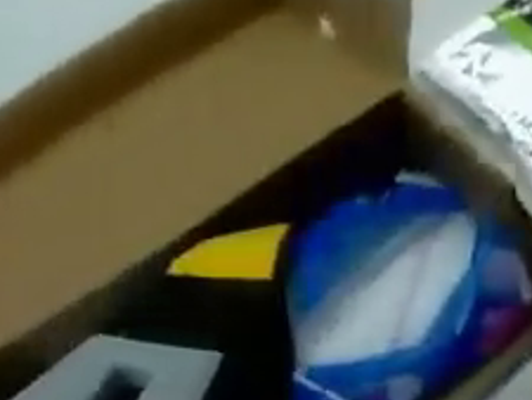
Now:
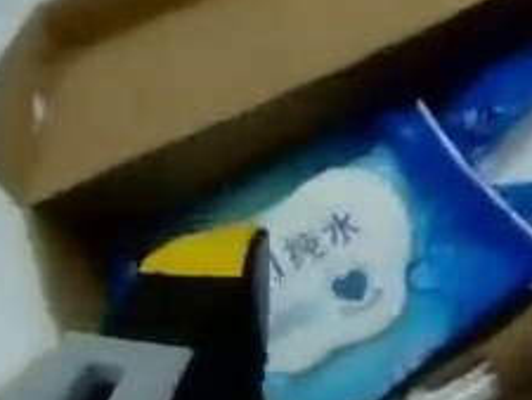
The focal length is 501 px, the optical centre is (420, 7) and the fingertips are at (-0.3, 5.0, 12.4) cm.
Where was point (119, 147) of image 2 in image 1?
[3, 327]
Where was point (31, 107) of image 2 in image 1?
out of view
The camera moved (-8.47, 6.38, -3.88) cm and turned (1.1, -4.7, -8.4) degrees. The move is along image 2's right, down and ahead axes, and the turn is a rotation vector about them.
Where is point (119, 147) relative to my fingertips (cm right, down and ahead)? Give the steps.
Match in image 1: (3, 327)
Lens distortion: too large to triangulate
Depth by eye: about 16.2 cm
Right of the camera: about -11.6 cm
Down from the camera: about 5.4 cm
From the fingertips = (right, down, depth) - fingertips = (-11.6, 5.4, 16.2) - (-0.3, 5.0, 12.4) = (-11.3, 0.4, 3.8) cm
Would closing now pinch that exact spot? no
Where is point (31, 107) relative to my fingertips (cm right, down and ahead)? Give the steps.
Match in image 1: out of view, so can't triangulate
Depth by eye: about 18.6 cm
Right of the camera: about -19.0 cm
Down from the camera: about 4.9 cm
From the fingertips = (right, down, depth) - fingertips = (-19.0, 4.9, 18.6) - (-0.3, 5.0, 12.4) = (-18.7, -0.1, 6.2) cm
Would closing now pinch that exact spot? no
